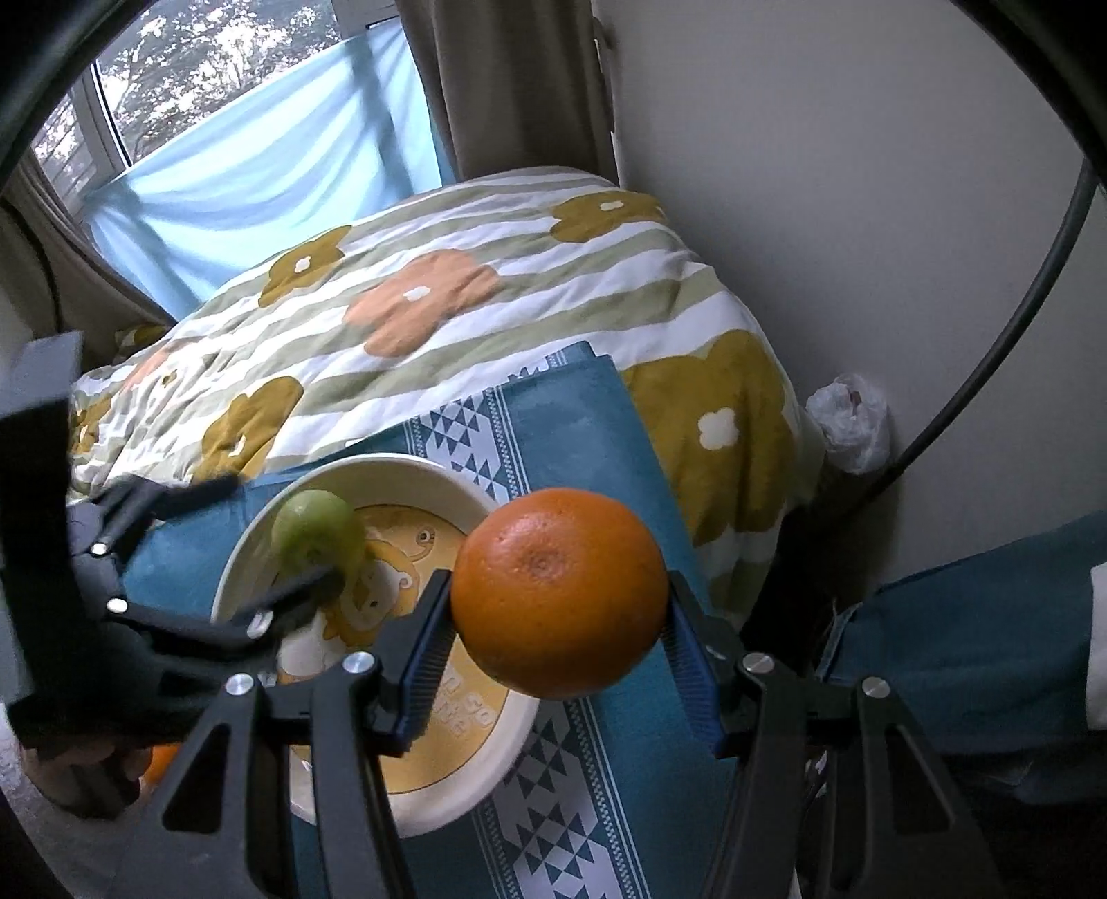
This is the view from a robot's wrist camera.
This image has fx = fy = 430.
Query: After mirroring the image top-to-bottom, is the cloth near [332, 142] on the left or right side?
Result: left
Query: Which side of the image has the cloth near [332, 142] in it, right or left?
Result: left
